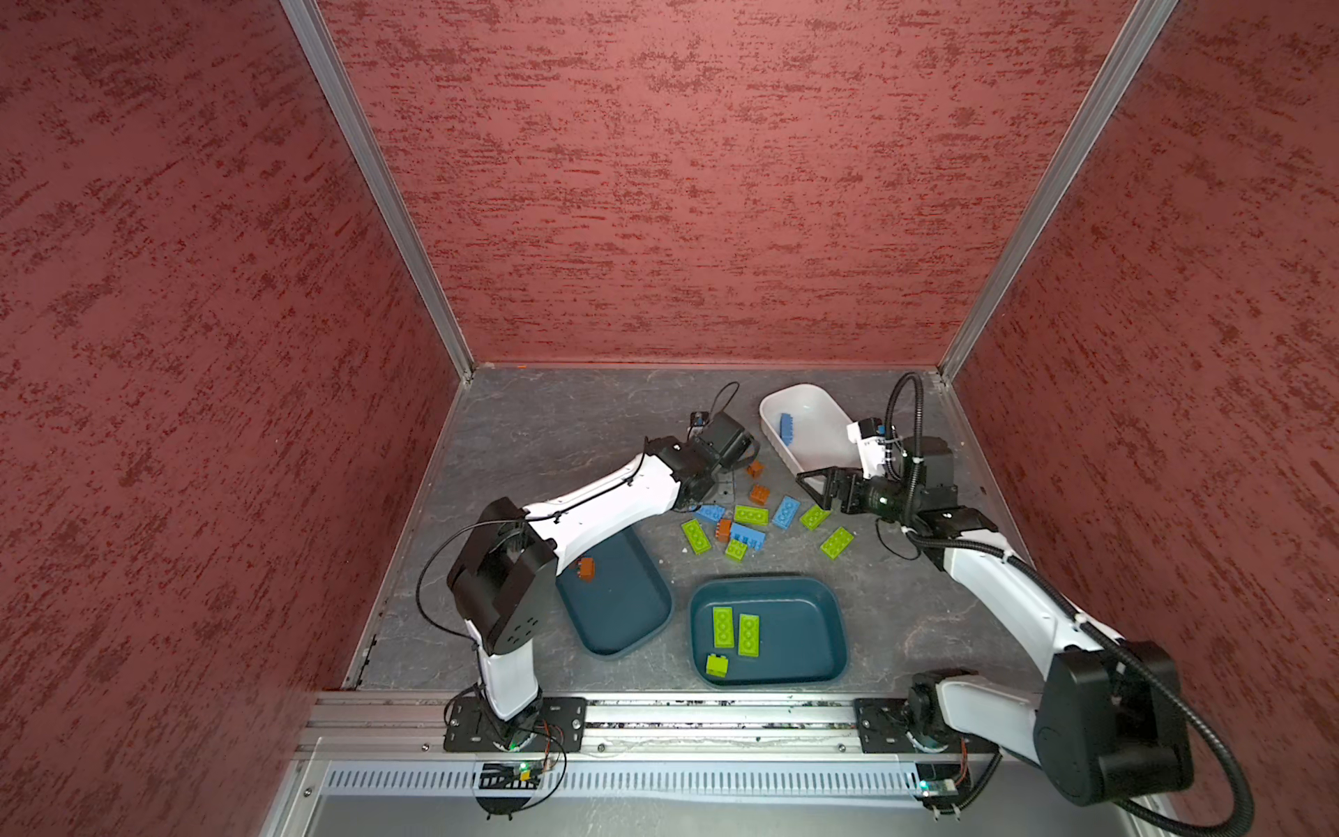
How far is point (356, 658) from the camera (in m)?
0.856
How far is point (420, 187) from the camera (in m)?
0.943
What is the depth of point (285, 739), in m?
0.711
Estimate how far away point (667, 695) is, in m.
0.788
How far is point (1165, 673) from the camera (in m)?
0.415
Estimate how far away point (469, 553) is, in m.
0.496
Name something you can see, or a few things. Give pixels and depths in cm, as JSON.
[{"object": "blue long brick", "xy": [786, 424], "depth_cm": 112.3}, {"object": "green small brick", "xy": [715, 665], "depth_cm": 78.7}, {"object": "aluminium front rail", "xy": [360, 727], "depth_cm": 75.9}, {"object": "blue long brick", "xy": [751, 538], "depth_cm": 93.0}, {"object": "blue long brick", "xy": [789, 507], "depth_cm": 99.7}]
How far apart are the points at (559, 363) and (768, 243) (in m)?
0.591
